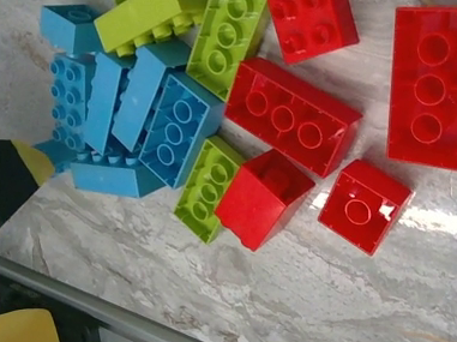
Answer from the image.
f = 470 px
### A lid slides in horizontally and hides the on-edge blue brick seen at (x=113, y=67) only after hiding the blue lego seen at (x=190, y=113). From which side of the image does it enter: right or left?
Right

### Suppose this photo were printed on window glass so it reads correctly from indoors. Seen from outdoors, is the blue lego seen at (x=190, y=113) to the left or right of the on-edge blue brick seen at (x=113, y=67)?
Left

